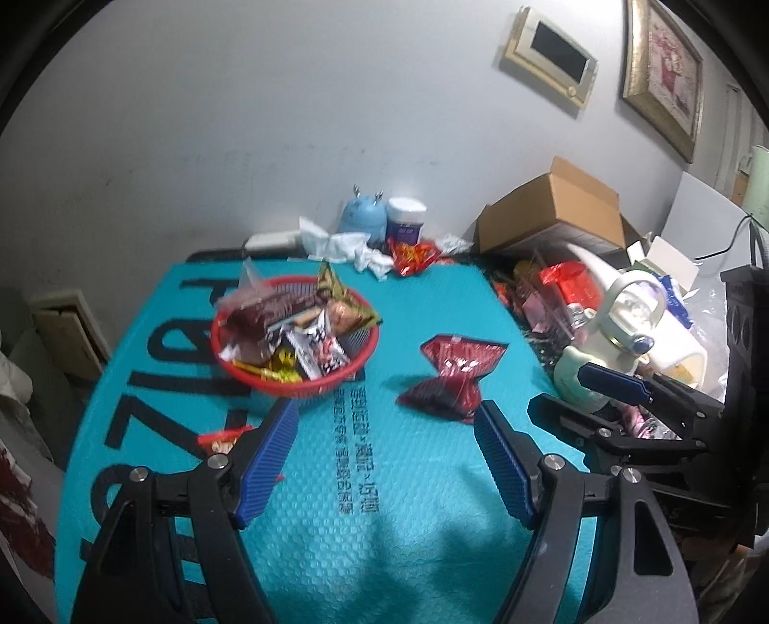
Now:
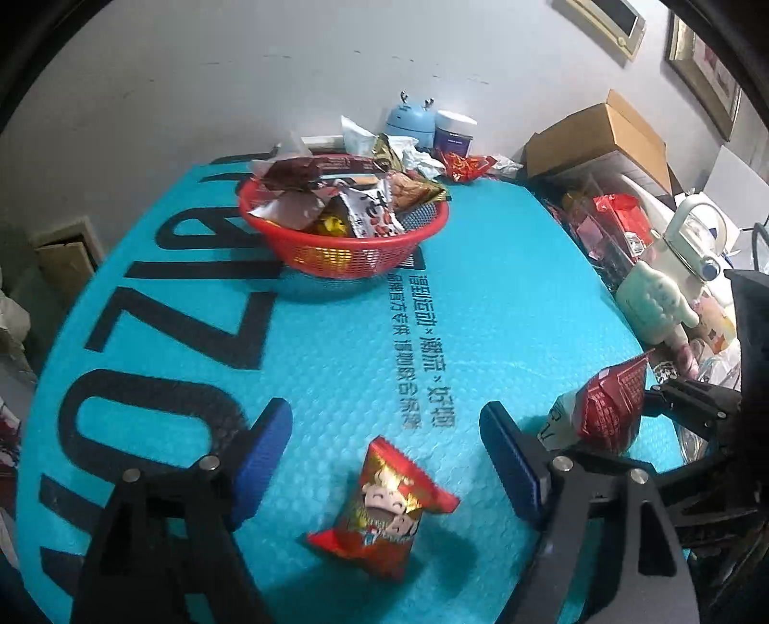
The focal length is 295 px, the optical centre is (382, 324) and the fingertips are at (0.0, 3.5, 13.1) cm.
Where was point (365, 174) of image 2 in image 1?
[307, 310]
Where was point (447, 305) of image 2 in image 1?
[380, 412]
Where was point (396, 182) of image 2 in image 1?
[335, 312]
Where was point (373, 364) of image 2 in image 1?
[318, 467]
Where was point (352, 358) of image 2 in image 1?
[303, 463]
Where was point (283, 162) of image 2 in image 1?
[240, 312]
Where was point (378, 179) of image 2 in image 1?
[319, 311]
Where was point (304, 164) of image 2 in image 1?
[255, 318]
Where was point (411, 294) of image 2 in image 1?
[350, 407]
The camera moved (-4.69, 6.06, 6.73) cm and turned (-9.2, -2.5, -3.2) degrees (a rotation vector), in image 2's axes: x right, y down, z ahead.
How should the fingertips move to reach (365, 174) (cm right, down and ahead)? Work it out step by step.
Same point in image 1: (307, 310)
Lens distortion: too large to triangulate
Depth by eye ~ 22.2 cm
Right of the camera ~ -1.5 cm
Down from the camera ~ -12.5 cm
From the fingertips = (right, down, depth) - fingertips = (-1.5, -12.5, 22.2) - (0.0, 3.5, 13.1) = (-1.5, -16.0, 9.1) cm
Between the fingers? no
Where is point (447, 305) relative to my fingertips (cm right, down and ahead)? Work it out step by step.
Same point in image 1: (380, 412)
Lens distortion: small
Corrected for the turn = (380, 412) rotated by (9.2, 2.5, 3.2) degrees = (389, 363)
Shift in x = 389 - 447 = -58 px
Pixels from centre = 389 - 382 = 7 px
Depth = (focal length * move right - pixels from centre * move ahead) / shift = (295 * (-4.69) - 7 * 6.73) / (-58) = (-1383.55 - 47.11) / (-58) = -1430.66 / (-58) = 24.7 cm
Right of the camera = (x - centre x) * depth / focal length = (447 - 382) * 24.7 / 295 = 5.4 cm
Down from the camera = (y - centre y) * depth / focal length = (305 - 324) * 24.7 / 295 = -1.6 cm
From the fingertips = (right, down, depth) - fingertips = (5.4, -1.6, 24.7) - (0.0, 3.5, 13.1) = (5.4, -5.1, 11.6) cm
Between the fingers? no
